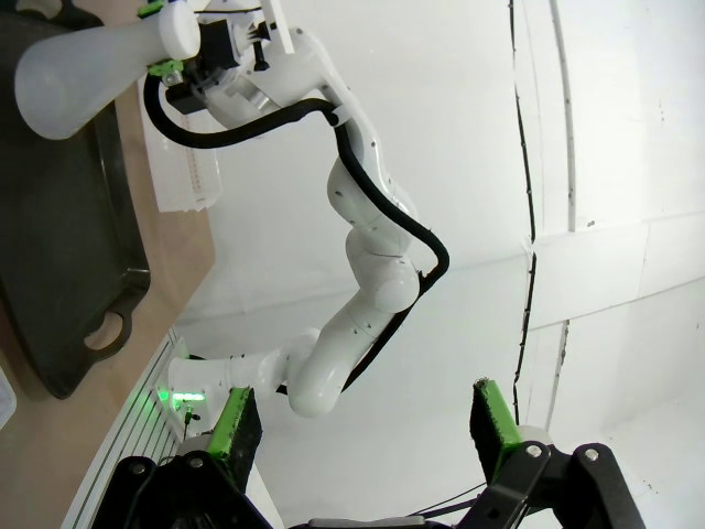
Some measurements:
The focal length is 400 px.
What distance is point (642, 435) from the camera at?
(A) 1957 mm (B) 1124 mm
A

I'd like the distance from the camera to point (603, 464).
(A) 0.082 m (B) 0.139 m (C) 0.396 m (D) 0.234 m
A

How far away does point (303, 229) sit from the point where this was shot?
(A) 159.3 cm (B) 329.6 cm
A

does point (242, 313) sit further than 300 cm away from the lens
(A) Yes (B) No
B

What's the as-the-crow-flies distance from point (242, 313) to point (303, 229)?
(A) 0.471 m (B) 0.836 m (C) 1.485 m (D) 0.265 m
A

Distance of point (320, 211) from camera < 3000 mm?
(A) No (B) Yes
B

